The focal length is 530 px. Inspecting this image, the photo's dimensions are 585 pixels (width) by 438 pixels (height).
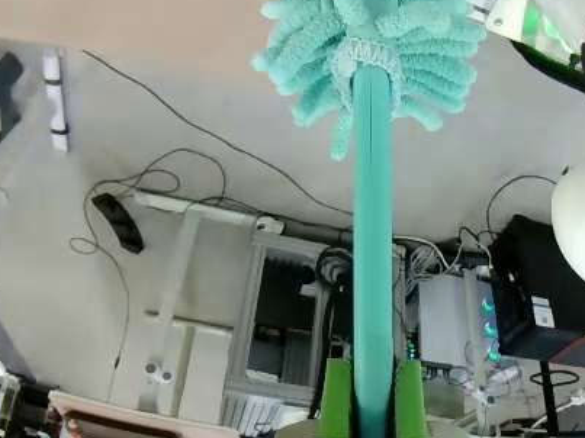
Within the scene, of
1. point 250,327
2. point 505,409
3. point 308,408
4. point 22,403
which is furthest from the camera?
point 22,403

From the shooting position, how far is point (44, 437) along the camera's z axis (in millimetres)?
4150

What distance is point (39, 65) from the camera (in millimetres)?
1637

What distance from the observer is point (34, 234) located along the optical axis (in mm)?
2402

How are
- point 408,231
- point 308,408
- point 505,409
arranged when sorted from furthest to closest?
point 505,409 → point 408,231 → point 308,408

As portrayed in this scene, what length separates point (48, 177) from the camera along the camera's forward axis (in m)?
2.070

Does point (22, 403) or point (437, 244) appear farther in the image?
point (22, 403)

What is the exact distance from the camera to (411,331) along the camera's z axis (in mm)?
1974

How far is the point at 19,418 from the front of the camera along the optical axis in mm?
4331

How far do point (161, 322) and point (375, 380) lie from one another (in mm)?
1723

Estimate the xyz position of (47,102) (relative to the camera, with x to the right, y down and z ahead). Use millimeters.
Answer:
(-905, -426, 1762)

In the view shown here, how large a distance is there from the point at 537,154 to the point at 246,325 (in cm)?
116.4

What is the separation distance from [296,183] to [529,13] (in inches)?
55.04

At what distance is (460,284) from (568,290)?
0.481 metres

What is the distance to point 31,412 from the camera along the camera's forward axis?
441.1 cm

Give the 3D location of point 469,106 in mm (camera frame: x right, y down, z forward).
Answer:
(533, -349, 1525)

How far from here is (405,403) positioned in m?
0.120

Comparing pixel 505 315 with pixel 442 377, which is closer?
pixel 505 315

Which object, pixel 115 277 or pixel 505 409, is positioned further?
pixel 505 409

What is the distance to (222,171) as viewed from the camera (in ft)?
6.330

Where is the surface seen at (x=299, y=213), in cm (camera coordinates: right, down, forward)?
(2.7, -2.0, 204.3)

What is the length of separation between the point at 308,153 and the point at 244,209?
0.412 m

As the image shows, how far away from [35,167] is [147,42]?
1788 mm
